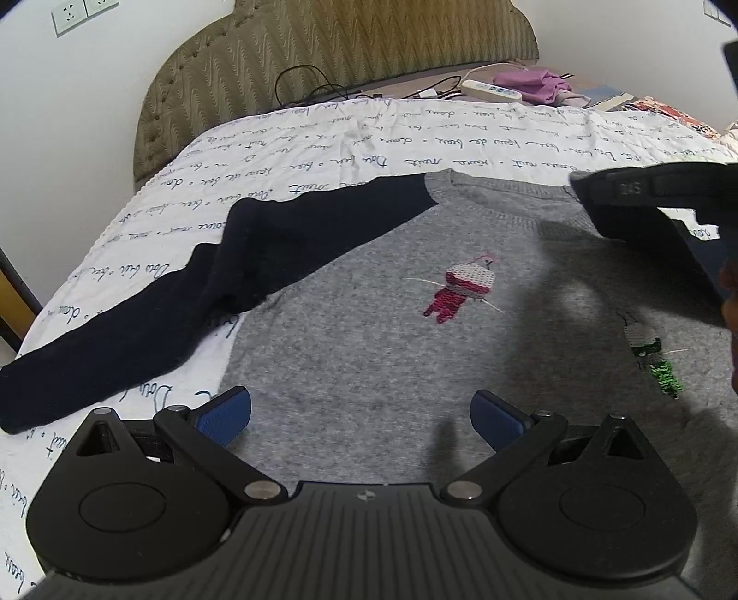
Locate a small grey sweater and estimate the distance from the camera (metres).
(369, 333), 0.22 metres
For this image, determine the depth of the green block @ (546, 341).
The camera can't see the green block from here.
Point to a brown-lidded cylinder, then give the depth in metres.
This image doesn't seem to have a brown-lidded cylinder in it.
